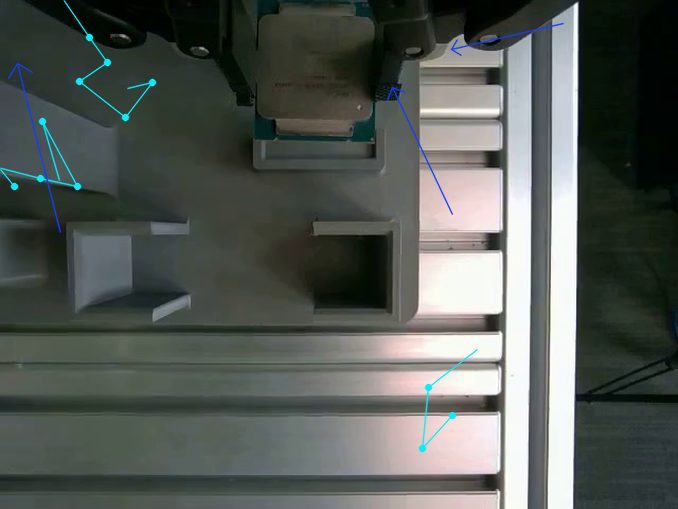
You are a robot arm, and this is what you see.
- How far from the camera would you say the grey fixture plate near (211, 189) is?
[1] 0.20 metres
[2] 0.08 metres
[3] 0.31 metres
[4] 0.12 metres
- [1] 0.20 metres
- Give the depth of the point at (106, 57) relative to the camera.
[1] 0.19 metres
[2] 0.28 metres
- [1] 0.19 metres
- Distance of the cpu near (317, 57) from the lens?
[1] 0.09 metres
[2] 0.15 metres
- [2] 0.15 metres
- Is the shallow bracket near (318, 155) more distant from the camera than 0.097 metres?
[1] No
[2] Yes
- [2] Yes
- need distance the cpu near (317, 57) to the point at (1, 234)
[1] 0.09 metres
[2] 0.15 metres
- [2] 0.15 metres
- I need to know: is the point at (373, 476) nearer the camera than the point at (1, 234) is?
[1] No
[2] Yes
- [1] No
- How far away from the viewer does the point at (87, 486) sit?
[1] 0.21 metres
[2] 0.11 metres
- [1] 0.21 metres
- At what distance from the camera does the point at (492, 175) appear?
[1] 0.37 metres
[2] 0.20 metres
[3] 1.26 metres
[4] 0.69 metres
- [2] 0.20 metres
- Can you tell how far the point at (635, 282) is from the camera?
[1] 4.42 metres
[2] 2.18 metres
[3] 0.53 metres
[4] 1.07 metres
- [4] 1.07 metres
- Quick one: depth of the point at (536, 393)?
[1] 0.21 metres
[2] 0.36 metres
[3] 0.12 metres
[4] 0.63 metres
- [1] 0.21 metres
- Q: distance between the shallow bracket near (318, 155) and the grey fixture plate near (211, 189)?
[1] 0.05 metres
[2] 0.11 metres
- [1] 0.05 metres
